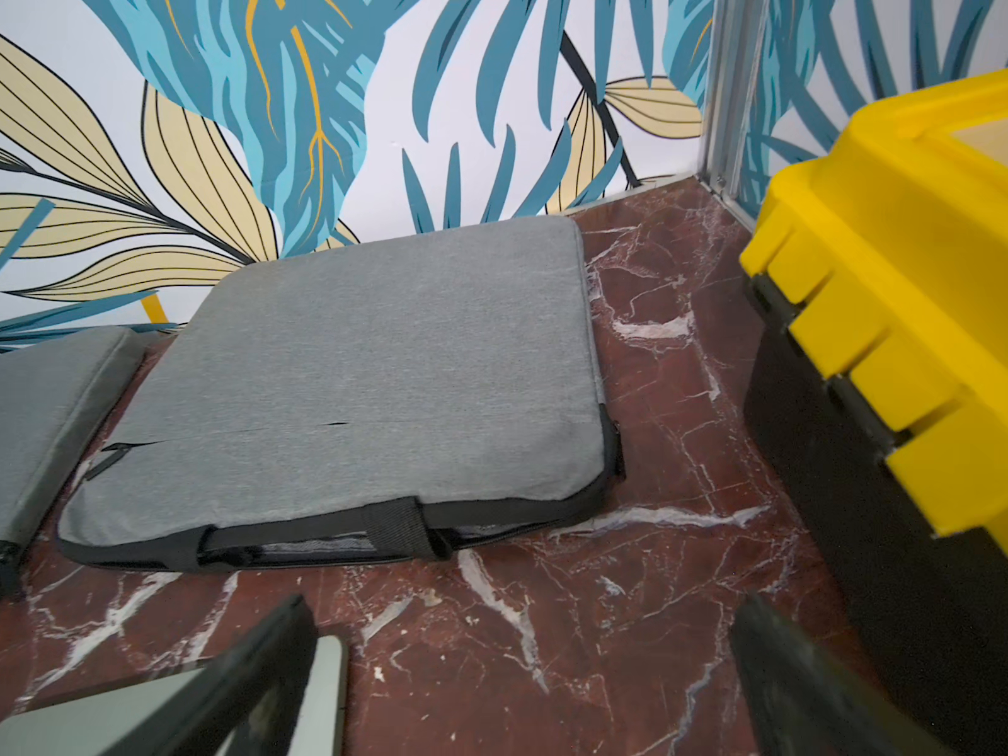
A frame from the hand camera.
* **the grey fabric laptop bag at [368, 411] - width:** 39.4cm
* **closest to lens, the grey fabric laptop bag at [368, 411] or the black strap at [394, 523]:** The black strap
